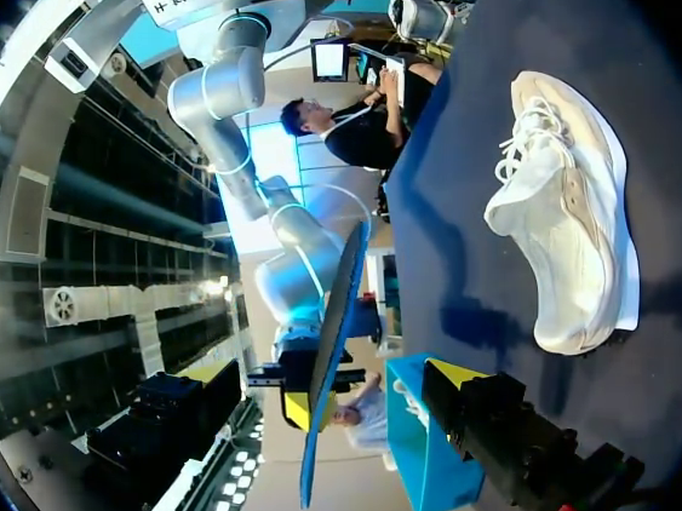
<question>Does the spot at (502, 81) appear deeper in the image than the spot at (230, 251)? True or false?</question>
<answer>false</answer>
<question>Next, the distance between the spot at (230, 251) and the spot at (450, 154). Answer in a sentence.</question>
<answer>The distance is about 6.701 m.</answer>
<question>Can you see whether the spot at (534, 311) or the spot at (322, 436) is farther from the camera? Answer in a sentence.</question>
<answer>The spot at (322, 436) is further away.</answer>
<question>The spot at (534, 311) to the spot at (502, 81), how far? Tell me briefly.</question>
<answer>Just about 0.339 m.</answer>
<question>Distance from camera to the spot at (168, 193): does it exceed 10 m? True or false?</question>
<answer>false</answer>
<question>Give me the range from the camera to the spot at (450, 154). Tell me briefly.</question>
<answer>Looks like 0.485 m.</answer>
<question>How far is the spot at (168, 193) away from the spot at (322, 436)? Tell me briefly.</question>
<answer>Somewhere around 5.275 m.</answer>
